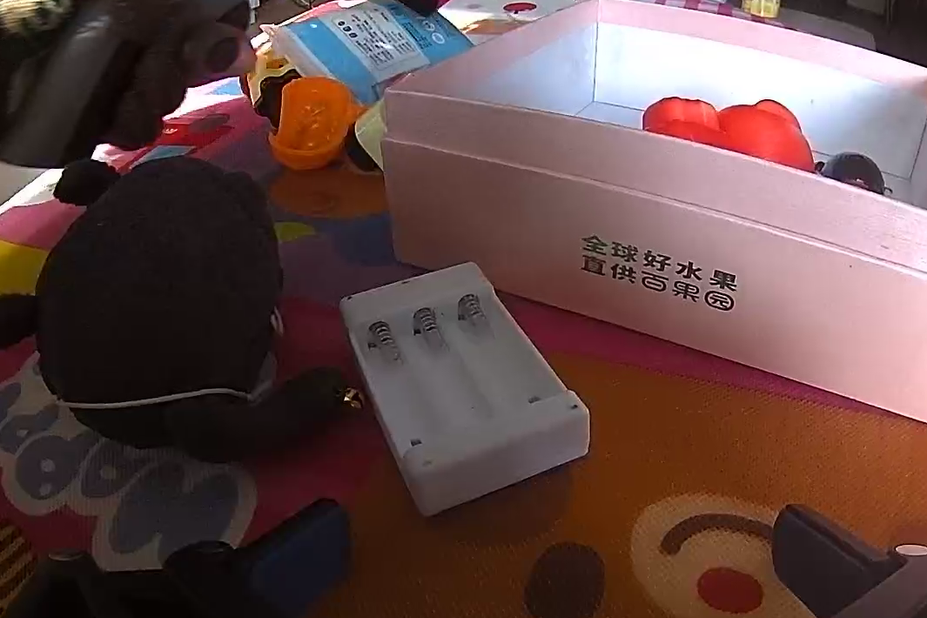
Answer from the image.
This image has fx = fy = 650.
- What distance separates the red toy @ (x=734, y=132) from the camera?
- ~237 mm
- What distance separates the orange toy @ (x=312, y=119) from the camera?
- ~283 mm
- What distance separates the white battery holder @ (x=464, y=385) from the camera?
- ~171 mm
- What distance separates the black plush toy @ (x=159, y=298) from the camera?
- ~141 mm
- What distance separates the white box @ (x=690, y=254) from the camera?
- ~183 mm
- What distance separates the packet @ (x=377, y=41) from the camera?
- ~319 mm
